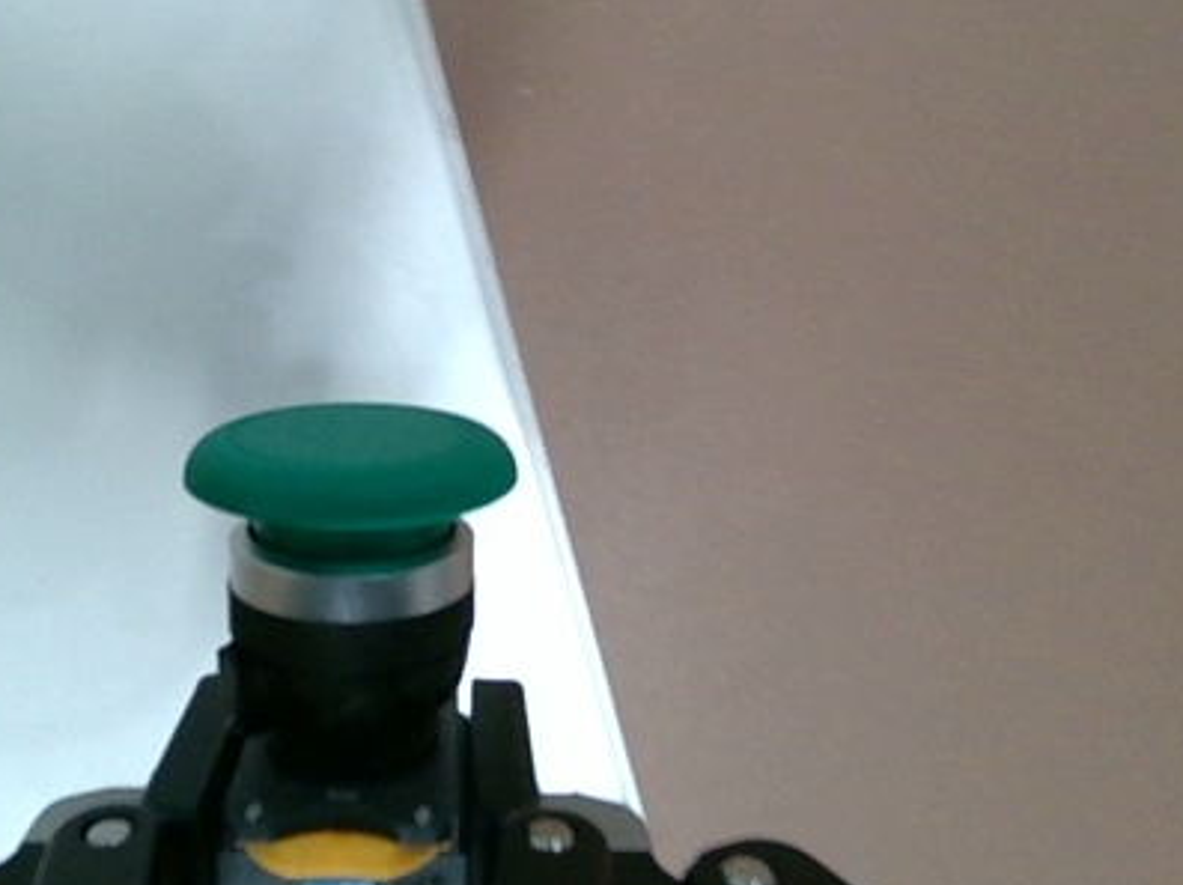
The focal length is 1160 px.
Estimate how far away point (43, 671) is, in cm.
26.0
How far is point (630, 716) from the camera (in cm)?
33.5
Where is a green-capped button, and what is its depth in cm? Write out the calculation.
Location: (338, 484)
Opposite edges: (186, 485), (514, 485)
Apparent span = 514 − 186 = 328 px
Real span ≈ 4.1 cm
Depth = focal length × real span ÷ apparent span = 1160 × 4.1 ÷ 328 = 14.5 cm
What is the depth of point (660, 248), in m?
0.335
